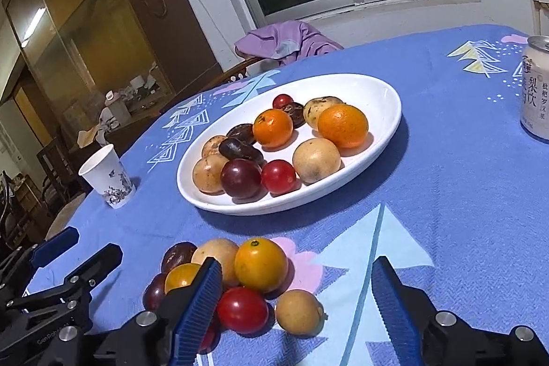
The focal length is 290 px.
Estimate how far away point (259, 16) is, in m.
1.361
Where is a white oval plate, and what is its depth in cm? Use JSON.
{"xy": [296, 204], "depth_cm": 22.4}
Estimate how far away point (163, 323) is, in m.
0.070
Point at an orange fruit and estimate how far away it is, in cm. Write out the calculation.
Pixel: (261, 264)
Edge pixels: (235, 254), (287, 276)
Apparent size = √((287 - 235)² + (276 - 254)²) = 56 px
Actual size ≈ 3.7 cm
Depth = focal length × actual size / apparent size = 290 × 3.7 / 56 = 19.2 cm
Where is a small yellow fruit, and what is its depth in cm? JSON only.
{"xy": [299, 311], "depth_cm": 15.6}
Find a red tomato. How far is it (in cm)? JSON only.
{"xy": [242, 309], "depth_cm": 16.5}
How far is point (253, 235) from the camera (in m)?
0.247
